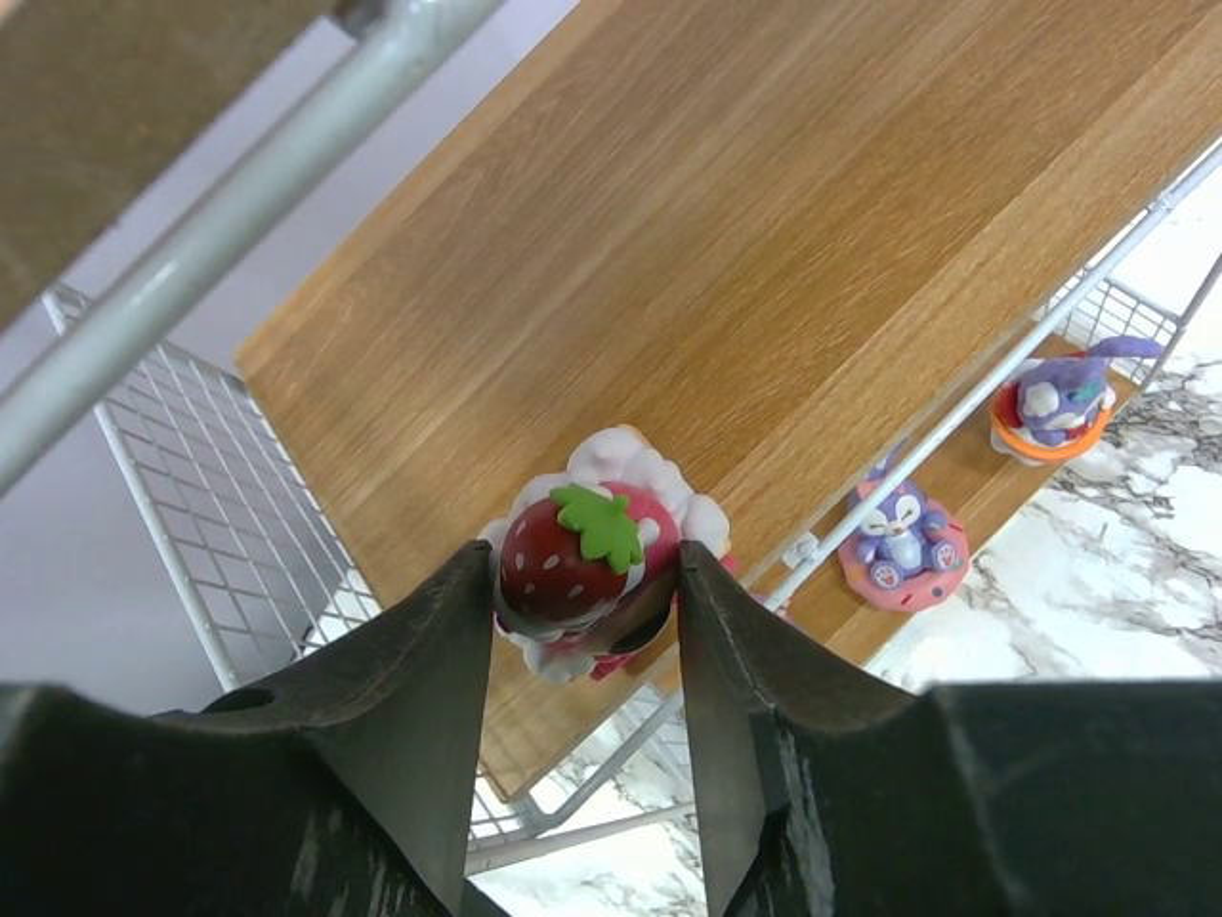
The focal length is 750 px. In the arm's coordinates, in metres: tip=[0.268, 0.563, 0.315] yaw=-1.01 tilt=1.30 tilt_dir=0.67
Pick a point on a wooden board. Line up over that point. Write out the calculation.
Wooden board: at (736, 230)
Going straight down, the gripper lands at: (585, 561)
Offset right in the picture ≈ 0.029 m
Offset up in the picture ≈ 0.101 m
Picture right, in the arm's axes = (cos(yaw), sin(yaw)) = (cos(-1.01), sin(-1.01)) = (0.532, -0.847)
Picture up, in the arm's axes = (-sin(yaw), cos(yaw)) = (0.847, 0.532)
Move = offset right × picture right + offset up × picture up = 0.029 × (0.532, -0.847) + 0.101 × (0.847, 0.532) = (0.101, 0.029) m
Target = tip + move = (0.268, 0.563) + (0.101, 0.029) = (0.369, 0.592) m
Length of the move = √(0.101² + 0.029²) = 0.105 m
Lined up before moving (within 0.02 m)? 0.105 ≥ 0.02, so no
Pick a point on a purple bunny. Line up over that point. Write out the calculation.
Purple bunny: at (1062, 392)
Going straight down, the gripper lands at: (585, 561)
Offset right in the picture ≈ 0.135 m
Offset up in the picture ≈ 0.110 m
Picture right, in the arm's axes = (cos(yaw), sin(yaw)) = (cos(-1.01), sin(-1.01)) = (0.532, -0.847)
Picture up, in the arm's axes = (-sin(yaw), cos(yaw)) = (0.847, 0.532)
Move = offset right × picture right + offset up × picture up = 0.135 × (0.532, -0.847) + 0.110 × (0.847, 0.532) = (0.165, -0.056) m
Target = tip + move = (0.268, 0.563) + (0.165, -0.056) = (0.433, 0.507) m
Length of the move = √(0.165² + (-0.056)²) = 0.174 m
Lined up before moving (within 0.02 m)? 0.174 ≥ 0.02, so no
